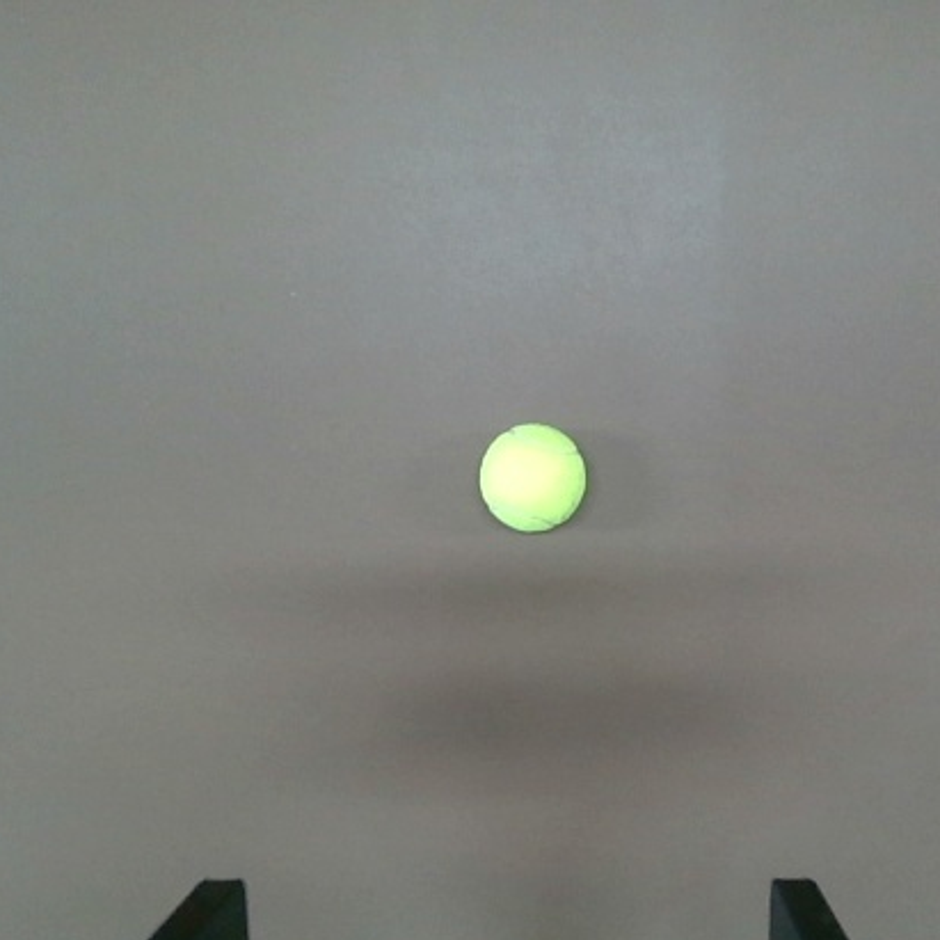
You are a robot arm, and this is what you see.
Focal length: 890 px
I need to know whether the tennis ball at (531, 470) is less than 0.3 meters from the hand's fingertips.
no
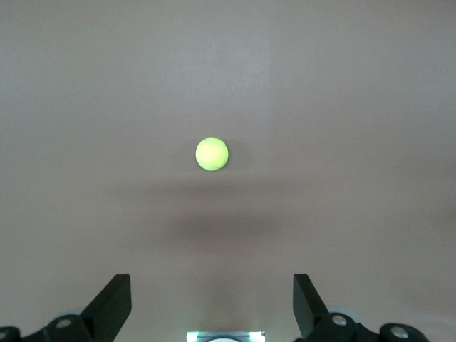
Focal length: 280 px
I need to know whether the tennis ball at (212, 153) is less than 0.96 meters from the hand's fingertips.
yes
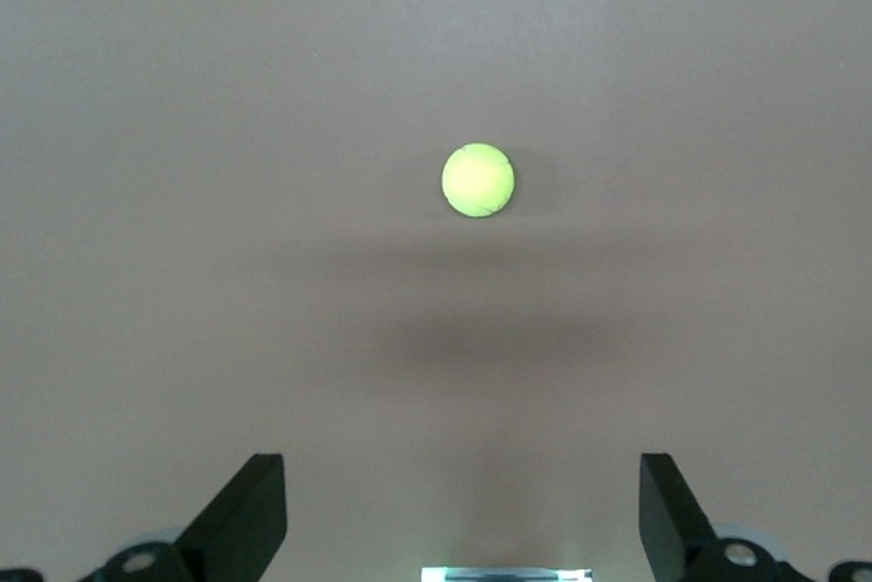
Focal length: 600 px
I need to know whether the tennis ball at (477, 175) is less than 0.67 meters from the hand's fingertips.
yes
